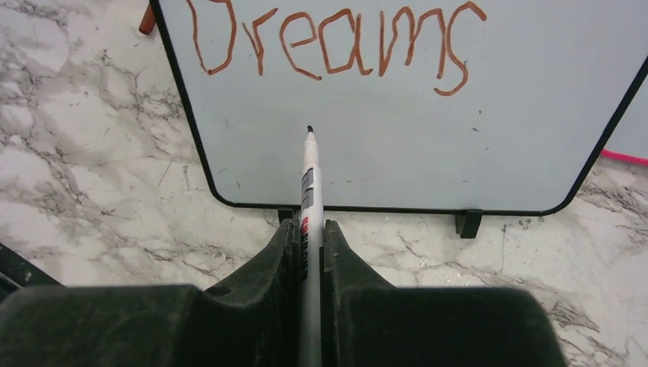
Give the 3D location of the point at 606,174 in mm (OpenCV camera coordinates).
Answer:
(266, -11, 309)

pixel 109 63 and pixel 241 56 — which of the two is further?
pixel 109 63

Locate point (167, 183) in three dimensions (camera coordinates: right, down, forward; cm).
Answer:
(-15.7, -0.3, 32.8)

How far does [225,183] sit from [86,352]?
0.259 m

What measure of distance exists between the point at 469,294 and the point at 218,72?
0.222 m

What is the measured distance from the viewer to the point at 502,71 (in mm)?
205

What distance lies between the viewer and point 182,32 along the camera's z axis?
206mm

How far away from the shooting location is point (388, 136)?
0.240 meters

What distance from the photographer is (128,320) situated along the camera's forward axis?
0.032m

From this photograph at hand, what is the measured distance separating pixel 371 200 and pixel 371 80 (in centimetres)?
10.4

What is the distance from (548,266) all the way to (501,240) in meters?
0.045

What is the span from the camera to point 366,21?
0.633 feet

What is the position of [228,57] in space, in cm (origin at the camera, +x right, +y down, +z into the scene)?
(-6.3, -8.3, 21.3)

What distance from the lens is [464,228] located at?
282mm

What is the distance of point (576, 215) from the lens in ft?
0.992

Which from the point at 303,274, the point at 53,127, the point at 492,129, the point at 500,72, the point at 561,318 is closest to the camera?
the point at 303,274

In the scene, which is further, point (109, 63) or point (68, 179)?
point (109, 63)

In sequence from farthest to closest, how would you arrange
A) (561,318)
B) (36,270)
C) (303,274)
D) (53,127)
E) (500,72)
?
(53,127) → (36,270) → (561,318) → (500,72) → (303,274)

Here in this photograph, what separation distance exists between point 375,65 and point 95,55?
0.338 meters

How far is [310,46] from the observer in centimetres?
20.5

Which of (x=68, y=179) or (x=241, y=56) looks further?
(x=68, y=179)

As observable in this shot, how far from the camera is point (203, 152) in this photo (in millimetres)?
262

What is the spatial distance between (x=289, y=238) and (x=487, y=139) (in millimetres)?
180
